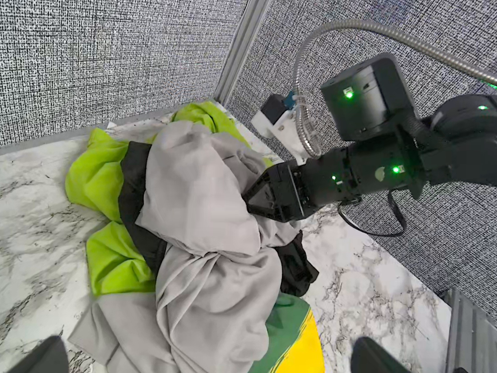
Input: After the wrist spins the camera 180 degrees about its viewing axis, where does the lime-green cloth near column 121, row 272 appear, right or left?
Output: right
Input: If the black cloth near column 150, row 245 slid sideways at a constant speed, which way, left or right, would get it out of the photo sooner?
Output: left
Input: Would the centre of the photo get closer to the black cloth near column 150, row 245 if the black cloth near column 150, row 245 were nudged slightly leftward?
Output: no
